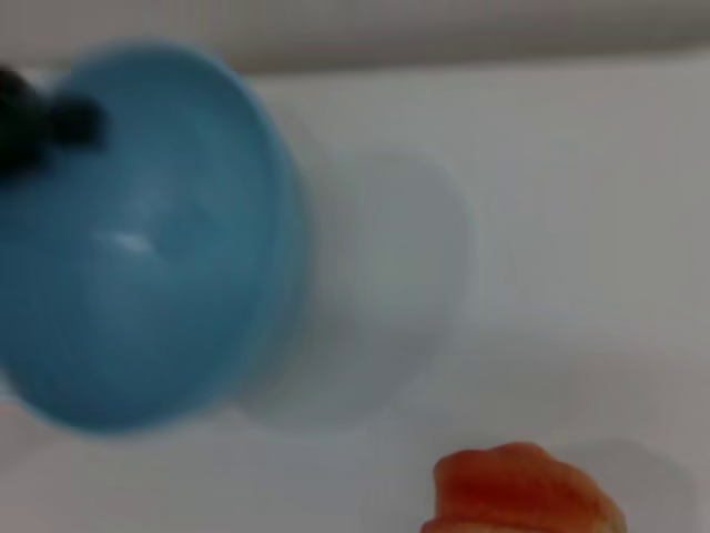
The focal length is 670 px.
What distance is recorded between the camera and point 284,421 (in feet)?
1.088

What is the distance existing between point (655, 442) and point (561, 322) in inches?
2.43

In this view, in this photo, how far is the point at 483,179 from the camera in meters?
0.351

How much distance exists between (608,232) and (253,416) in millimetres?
193

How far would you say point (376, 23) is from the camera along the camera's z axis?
0.420 metres

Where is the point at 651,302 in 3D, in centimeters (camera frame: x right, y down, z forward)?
(12.1, 1.4, 28.3)

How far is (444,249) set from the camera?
1.118ft

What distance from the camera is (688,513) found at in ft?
0.790

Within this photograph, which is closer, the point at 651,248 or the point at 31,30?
the point at 651,248

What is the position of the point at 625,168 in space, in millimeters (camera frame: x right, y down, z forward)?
(124, -47, 319)

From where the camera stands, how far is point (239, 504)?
1.051 ft

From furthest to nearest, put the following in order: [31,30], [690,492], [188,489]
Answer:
[31,30] → [188,489] → [690,492]

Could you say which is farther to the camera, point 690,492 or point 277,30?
point 277,30

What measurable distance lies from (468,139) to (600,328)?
0.133m

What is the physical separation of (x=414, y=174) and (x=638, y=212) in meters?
0.120

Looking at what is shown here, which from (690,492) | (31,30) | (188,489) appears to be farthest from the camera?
(31,30)

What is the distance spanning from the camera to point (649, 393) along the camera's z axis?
266 mm

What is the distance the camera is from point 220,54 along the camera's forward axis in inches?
19.52

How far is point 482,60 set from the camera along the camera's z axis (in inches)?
16.20

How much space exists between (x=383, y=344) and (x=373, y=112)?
15.6cm

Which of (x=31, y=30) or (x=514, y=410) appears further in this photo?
(x=31, y=30)

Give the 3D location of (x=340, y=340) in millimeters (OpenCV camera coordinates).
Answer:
(-11, 37, 341)

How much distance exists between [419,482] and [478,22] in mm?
259
